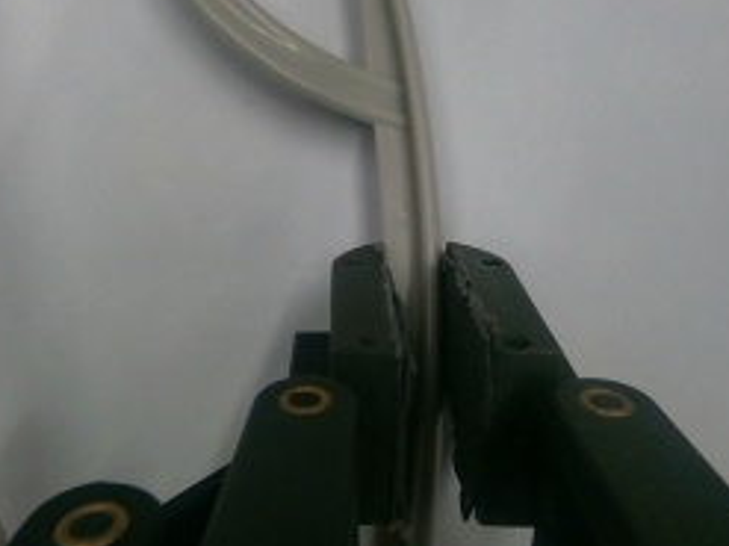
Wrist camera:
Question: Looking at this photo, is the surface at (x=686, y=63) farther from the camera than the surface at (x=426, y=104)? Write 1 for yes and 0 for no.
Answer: 1

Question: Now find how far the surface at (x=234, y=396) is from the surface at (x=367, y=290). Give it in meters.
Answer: 0.036

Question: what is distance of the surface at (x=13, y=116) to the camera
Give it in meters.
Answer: 0.131

